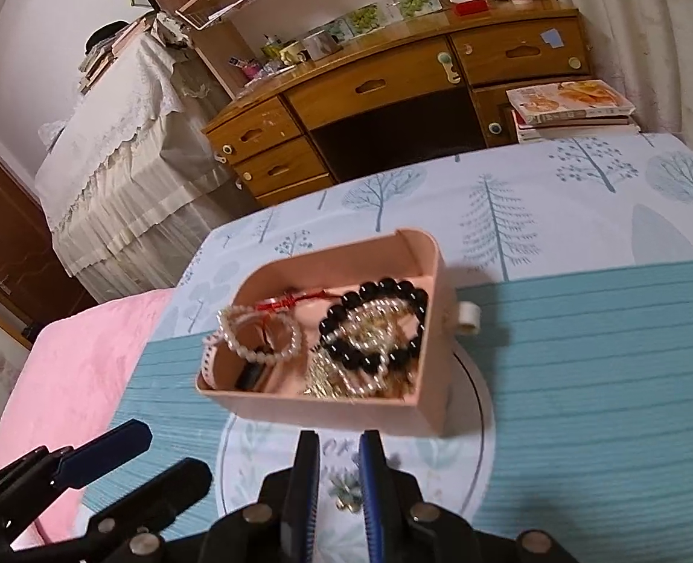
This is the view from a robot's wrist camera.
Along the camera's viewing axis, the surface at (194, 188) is 125.1 cm out.
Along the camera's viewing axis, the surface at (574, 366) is 18.2 cm out.
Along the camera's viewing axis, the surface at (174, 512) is 10.6 cm out.
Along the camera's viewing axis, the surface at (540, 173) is 31.0 cm out.
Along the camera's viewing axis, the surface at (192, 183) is 124.3 cm out.
